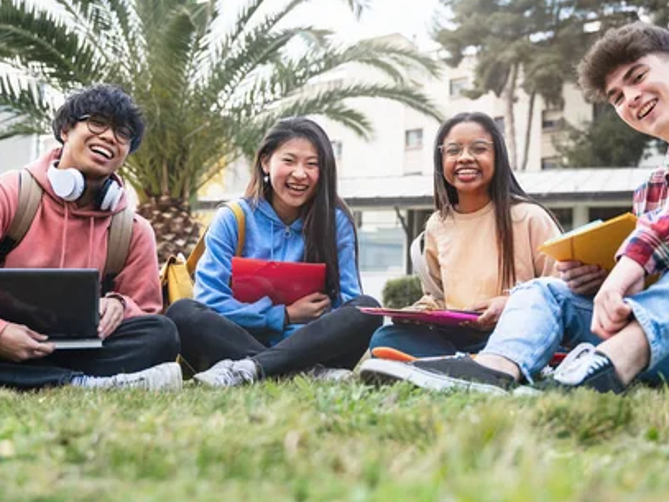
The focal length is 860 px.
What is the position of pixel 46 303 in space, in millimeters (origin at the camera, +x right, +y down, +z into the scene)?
(-1216, 223, 3683)

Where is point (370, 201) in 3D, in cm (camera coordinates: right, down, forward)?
(79, -107, 1863)

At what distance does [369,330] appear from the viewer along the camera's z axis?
4255 millimetres

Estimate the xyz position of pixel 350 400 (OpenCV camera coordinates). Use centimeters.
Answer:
(4, 38, 216)

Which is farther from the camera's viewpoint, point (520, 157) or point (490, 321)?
point (520, 157)

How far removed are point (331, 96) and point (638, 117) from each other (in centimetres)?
780

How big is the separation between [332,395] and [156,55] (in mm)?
7667

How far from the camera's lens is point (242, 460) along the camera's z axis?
138cm

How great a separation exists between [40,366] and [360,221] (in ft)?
56.0

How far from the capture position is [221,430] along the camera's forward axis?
5.38 feet

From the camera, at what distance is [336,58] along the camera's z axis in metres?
10.3

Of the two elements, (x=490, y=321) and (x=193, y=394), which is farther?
(x=490, y=321)

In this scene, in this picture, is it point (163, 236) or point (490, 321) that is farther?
point (163, 236)

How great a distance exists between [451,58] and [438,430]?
30254 millimetres

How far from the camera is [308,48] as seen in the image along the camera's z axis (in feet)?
34.4

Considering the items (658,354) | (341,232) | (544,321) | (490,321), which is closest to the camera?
(658,354)

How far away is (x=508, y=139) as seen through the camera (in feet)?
103

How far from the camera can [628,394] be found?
234cm

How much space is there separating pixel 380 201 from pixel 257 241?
552 inches

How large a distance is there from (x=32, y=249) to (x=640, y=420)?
305 cm

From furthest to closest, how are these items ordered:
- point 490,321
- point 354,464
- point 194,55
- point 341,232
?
point 194,55 → point 341,232 → point 490,321 → point 354,464

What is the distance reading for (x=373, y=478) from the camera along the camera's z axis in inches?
47.5

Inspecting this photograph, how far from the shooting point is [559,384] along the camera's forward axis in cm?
240
